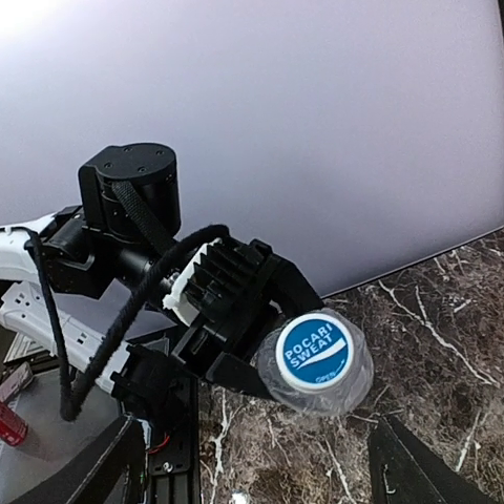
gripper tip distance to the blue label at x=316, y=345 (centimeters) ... 5
